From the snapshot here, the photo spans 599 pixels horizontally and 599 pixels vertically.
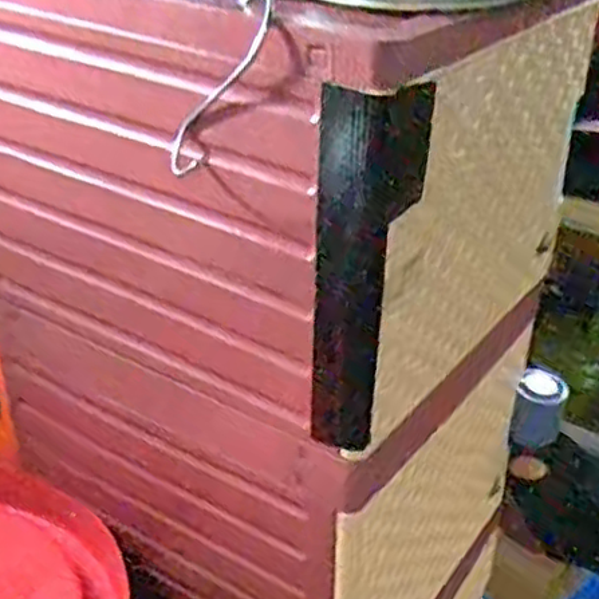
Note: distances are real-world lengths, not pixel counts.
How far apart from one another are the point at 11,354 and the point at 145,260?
0.16 metres

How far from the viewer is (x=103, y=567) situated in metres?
0.73

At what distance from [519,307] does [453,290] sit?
162 millimetres

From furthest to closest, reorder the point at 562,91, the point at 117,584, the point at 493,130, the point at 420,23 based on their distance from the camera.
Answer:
1. the point at 117,584
2. the point at 562,91
3. the point at 493,130
4. the point at 420,23

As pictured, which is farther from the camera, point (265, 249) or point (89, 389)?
point (265, 249)

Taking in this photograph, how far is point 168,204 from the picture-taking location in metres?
0.86

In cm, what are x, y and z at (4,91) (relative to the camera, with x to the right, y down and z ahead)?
(-22.9, -16.2, 66.8)

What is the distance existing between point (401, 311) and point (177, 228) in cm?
40.5

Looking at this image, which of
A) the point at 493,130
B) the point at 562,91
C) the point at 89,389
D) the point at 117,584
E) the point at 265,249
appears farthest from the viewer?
the point at 265,249

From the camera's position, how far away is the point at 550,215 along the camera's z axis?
71.9 centimetres

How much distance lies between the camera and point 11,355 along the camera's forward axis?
77.5cm

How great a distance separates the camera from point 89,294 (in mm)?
812

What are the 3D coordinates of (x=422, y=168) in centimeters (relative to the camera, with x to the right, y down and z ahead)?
(7.1, -7.6, 48.1)

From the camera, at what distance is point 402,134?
1.484 ft

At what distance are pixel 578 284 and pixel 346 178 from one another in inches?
63.86

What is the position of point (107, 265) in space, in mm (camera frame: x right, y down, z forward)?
(-184, -32, 818)

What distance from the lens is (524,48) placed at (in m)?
0.56

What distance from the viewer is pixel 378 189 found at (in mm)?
465

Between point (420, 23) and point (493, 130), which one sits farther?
point (493, 130)

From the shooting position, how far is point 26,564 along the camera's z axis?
0.77 meters

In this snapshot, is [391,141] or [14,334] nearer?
[391,141]

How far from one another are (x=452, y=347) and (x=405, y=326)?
0.11 m

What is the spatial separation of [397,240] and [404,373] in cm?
11.3
